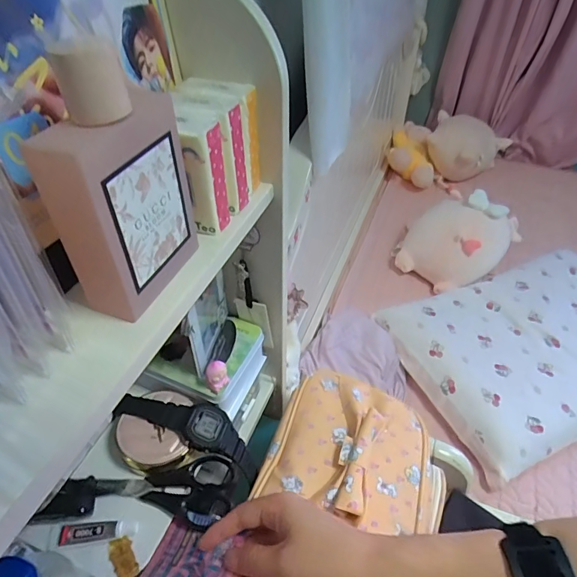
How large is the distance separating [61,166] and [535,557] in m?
0.346

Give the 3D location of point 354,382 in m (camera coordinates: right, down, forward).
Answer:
(0.076, 0.109, 0.509)

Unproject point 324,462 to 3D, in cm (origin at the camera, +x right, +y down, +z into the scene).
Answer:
(3.5, 16.7, 42.0)

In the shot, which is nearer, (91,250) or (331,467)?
(91,250)

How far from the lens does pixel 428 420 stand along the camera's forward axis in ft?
3.044

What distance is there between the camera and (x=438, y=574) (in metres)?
0.284

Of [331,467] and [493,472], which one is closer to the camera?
[331,467]

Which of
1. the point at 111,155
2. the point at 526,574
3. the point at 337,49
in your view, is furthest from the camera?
the point at 337,49

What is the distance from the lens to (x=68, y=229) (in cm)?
20.6

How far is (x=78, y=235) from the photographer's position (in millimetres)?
207

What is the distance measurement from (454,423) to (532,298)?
0.408 meters

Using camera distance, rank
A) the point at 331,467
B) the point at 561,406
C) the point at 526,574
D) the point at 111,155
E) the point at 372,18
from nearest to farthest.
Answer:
the point at 111,155 → the point at 526,574 → the point at 331,467 → the point at 372,18 → the point at 561,406

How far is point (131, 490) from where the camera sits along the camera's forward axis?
1.203ft

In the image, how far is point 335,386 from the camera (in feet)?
1.625

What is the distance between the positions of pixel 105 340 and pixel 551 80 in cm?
202.7

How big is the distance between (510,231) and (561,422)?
508mm

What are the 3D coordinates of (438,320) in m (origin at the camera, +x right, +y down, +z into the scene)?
(0.348, 0.075, 1.018)

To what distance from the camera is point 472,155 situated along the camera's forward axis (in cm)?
138.3

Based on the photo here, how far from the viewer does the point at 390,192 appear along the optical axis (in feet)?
4.731

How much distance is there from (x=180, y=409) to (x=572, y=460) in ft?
2.686

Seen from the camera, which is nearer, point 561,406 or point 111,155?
point 111,155

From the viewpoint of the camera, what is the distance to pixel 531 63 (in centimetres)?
163.6

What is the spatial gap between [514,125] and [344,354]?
154.6 centimetres
